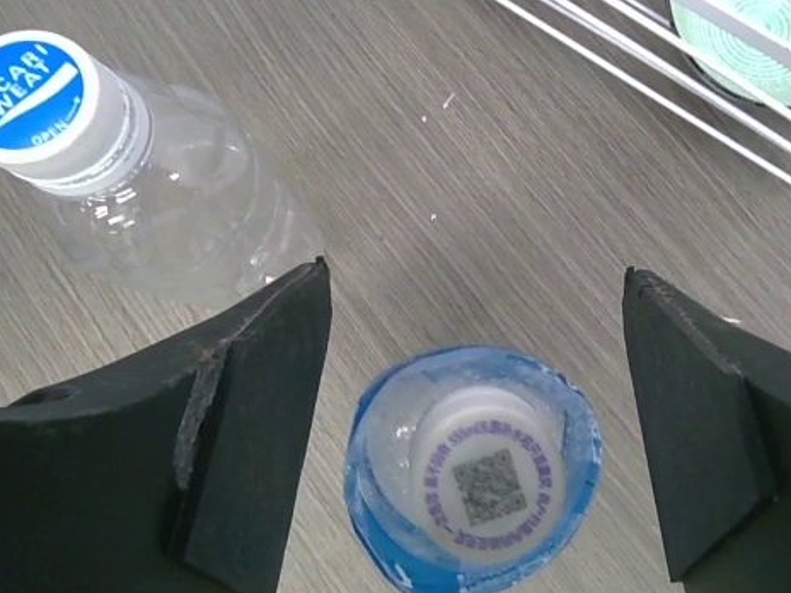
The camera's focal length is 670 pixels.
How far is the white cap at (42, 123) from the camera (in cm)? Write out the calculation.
Real span ≈ 2.9 cm
Edges: (13, 173), (86, 52)
Span in pixels = √((86 − 13)² + (173 − 52)²) = 141 px
Depth = focal length × real span / span in pixels = 670 × 2.9 / 141 = 13.8 cm
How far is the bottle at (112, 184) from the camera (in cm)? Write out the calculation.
Real span ≈ 5.4 cm
Edges: (57, 236), (208, 95)
Span in pixels = √((208 − 57)² + (236 − 95)²) = 207 px
Depth = focal length × real span / span in pixels = 670 × 5.4 / 207 = 17.5 cm
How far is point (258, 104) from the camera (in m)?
0.36
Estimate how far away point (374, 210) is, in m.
0.35
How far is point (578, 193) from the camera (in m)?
0.36
